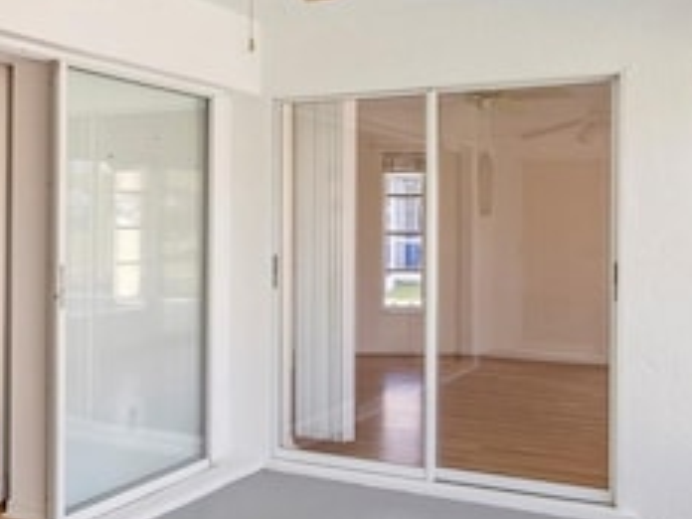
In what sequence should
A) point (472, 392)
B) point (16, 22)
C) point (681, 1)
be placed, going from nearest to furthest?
point (16, 22), point (681, 1), point (472, 392)

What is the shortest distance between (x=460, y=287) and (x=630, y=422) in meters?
1.14

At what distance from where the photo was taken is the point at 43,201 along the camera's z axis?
398 centimetres

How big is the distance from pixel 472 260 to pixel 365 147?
34.6 inches

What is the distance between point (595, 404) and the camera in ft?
16.2

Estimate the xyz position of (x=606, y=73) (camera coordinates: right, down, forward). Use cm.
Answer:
(123, -89, 447)

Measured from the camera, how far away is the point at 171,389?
4867 mm

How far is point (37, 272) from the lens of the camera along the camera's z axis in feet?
13.1

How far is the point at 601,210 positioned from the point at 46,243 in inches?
108

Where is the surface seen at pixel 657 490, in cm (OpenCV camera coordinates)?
(143, 108, 443)

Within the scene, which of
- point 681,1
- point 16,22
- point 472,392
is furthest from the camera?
point 472,392

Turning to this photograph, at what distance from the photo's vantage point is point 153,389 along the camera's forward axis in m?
4.71

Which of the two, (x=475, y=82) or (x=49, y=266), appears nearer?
(x=49, y=266)

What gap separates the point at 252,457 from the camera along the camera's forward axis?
208 inches

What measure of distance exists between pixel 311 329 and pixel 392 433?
29.8 inches

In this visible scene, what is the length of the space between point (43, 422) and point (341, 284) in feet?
6.41

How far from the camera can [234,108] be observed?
525cm

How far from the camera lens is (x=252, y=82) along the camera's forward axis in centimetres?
515

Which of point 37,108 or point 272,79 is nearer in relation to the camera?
point 37,108

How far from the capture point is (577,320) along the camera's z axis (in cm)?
495

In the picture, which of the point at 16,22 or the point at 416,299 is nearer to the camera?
the point at 16,22

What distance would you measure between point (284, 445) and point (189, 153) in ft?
5.87

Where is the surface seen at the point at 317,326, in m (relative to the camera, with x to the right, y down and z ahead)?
(-0.19, 0.40, 5.38)
